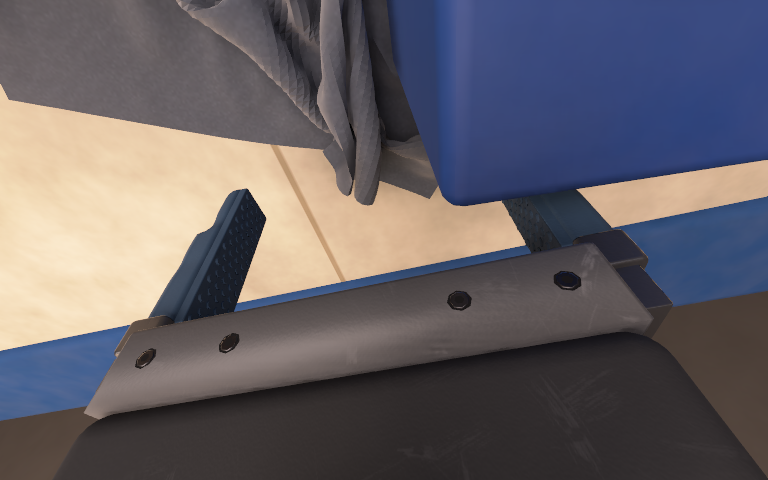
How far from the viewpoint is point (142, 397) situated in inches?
2.54

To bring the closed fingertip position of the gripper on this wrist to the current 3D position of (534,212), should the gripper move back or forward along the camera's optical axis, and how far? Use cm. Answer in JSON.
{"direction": "back", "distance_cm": 5.4}

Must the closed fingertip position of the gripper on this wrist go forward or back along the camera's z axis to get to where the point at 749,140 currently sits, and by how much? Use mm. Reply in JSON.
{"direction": "back", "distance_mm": 81}

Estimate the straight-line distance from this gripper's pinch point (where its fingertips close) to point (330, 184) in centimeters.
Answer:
10.4

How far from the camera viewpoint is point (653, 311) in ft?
0.22

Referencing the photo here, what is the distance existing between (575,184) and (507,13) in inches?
1.68

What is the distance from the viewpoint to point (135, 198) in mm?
249

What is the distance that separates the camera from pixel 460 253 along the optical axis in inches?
12.18

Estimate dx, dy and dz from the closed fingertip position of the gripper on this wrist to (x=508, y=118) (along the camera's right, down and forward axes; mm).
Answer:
(34, 5, -87)

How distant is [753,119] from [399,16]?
102 millimetres

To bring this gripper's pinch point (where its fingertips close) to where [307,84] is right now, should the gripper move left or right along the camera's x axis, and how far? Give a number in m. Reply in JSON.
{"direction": "left", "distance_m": 0.033}

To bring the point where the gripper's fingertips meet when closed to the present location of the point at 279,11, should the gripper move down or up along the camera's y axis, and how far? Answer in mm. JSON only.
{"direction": "up", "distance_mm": 85}

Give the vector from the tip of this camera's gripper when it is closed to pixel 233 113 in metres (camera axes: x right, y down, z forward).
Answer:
(-0.090, -0.053, 0.056)

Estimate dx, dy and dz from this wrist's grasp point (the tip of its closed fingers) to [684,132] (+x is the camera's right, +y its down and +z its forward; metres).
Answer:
(0.074, 0.007, -0.083)

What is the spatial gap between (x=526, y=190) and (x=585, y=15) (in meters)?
0.04

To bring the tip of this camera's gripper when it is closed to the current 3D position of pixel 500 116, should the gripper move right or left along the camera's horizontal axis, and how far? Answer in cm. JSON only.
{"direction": "right", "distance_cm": 3.2}

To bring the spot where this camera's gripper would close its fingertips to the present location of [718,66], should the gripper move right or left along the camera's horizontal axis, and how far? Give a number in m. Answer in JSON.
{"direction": "right", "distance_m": 0.072}

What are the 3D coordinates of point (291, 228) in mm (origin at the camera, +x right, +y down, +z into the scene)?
(-81, -10, 277)

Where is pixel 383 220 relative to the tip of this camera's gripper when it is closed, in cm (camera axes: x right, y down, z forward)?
(0.9, 1.3, 12.5)

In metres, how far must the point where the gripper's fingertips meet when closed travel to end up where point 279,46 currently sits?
0.08
